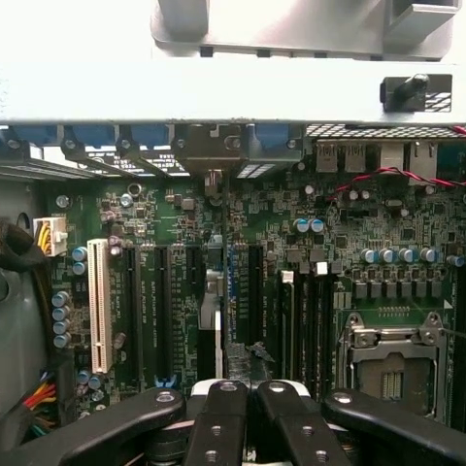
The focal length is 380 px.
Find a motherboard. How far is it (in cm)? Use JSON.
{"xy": [323, 283], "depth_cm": 25.1}
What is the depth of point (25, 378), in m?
0.231
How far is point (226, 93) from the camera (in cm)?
10.0
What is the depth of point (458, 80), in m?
0.102
